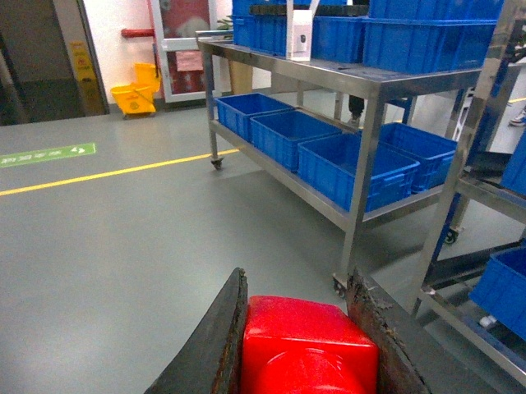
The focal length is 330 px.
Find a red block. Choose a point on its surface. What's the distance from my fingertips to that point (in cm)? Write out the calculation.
Where the fingertips would meet: at (296, 279), depth ≈ 10.1 cm
Red block: at (308, 345), depth ≈ 7.5 cm
Forward = object depth − fingertip depth = 7.5 − 10.1 = -2.6 cm
Right of the fingertips ≈ 0.0 cm
Down from the fingertips ≈ 0.9 cm
Distance = √(forward² + right² + down²) = √((-2.6)² + 0.0² + 0.9²) = 2.8 cm
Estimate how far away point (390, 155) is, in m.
1.446
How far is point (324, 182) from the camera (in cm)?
139.1
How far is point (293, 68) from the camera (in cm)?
131.5
